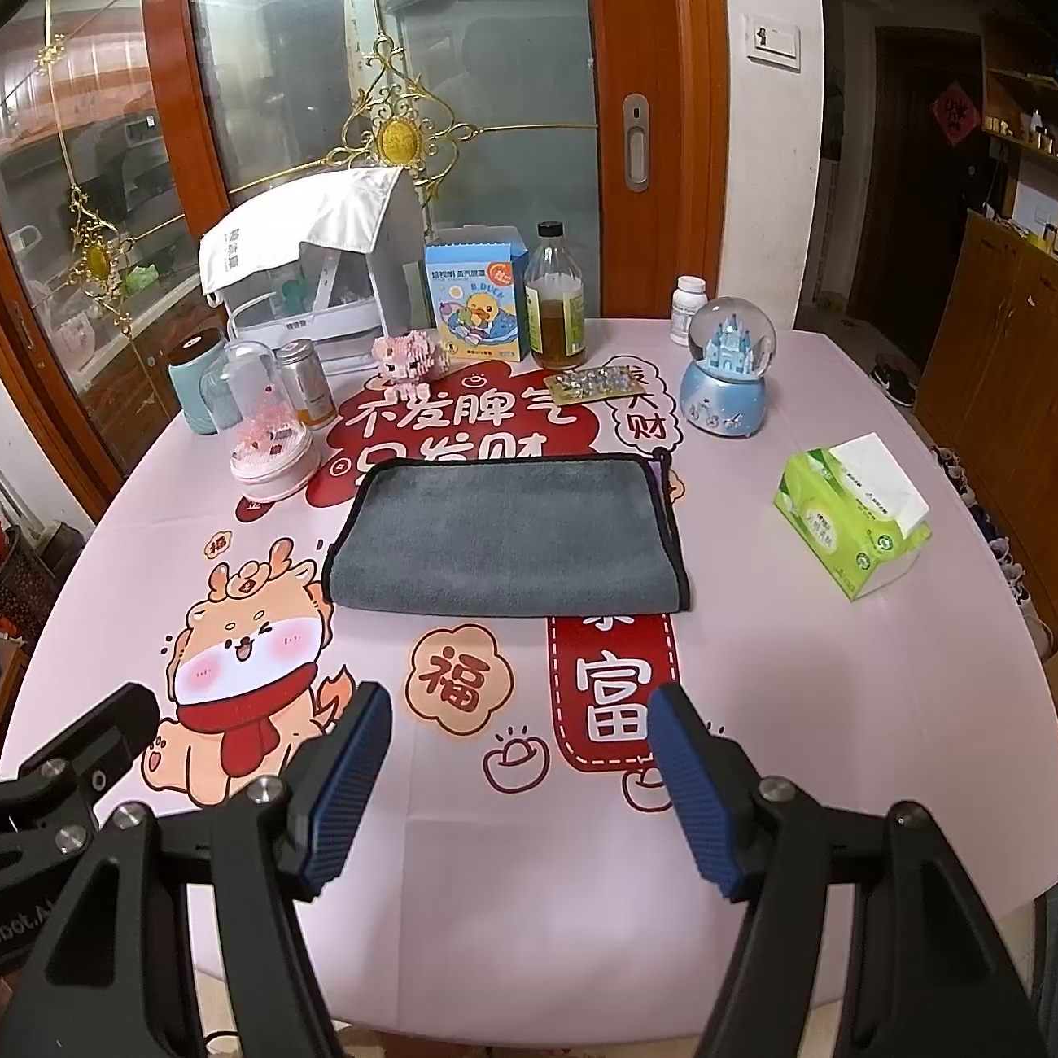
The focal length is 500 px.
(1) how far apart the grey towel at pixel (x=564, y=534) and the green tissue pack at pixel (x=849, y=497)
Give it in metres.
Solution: About 0.259 m.
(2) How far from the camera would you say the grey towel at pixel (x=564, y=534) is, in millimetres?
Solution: About 433 mm.
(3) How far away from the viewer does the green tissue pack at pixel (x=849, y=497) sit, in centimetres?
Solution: About 36.0 cm.
